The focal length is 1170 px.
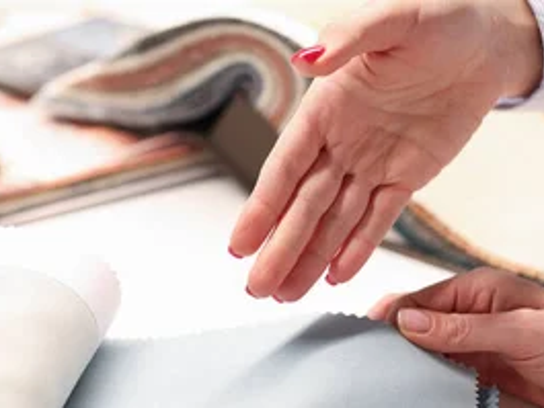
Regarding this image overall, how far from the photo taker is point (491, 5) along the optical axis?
28.1 inches

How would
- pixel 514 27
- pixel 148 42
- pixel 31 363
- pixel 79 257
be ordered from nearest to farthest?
pixel 31 363 → pixel 79 257 → pixel 514 27 → pixel 148 42

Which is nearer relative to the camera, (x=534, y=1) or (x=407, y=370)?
(x=407, y=370)

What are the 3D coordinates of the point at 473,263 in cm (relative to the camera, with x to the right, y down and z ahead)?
(14, 4, 81)

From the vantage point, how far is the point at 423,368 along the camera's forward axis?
22.8 inches

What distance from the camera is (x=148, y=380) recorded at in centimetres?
59

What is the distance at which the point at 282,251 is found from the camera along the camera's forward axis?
0.64 m

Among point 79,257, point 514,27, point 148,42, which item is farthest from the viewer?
point 148,42

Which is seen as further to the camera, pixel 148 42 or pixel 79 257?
pixel 148 42

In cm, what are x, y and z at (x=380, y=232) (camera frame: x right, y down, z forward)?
(6, 2, 68)

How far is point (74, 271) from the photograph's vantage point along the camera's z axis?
0.61 meters

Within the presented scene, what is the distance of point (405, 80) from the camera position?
68 centimetres

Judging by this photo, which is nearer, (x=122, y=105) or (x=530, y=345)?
(x=530, y=345)

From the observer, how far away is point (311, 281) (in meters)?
0.66

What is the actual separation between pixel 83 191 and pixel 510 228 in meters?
0.33

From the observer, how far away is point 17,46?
1.09m

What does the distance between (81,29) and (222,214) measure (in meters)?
0.32

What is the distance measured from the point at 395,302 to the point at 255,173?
1.03 ft

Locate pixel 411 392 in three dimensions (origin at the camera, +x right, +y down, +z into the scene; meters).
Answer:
(0.07, 0.09, 0.56)

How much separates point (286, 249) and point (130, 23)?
1.88 ft

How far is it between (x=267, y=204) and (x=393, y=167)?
88 mm

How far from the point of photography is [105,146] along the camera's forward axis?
959 mm

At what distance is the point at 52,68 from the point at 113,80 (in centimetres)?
10
